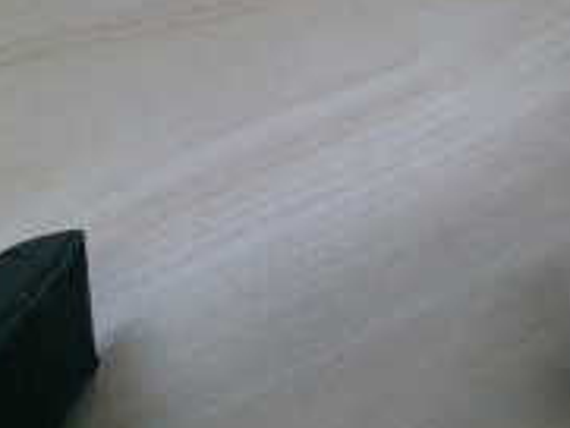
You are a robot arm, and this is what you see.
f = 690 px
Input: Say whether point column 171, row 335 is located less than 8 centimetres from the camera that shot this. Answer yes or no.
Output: no
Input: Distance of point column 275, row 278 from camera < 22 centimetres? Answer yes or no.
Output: yes
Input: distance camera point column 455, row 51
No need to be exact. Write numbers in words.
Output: fourteen centimetres
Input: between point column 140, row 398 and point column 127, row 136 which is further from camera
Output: point column 127, row 136
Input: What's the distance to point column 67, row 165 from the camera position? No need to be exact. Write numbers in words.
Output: twelve centimetres
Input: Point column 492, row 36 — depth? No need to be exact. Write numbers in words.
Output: fourteen centimetres
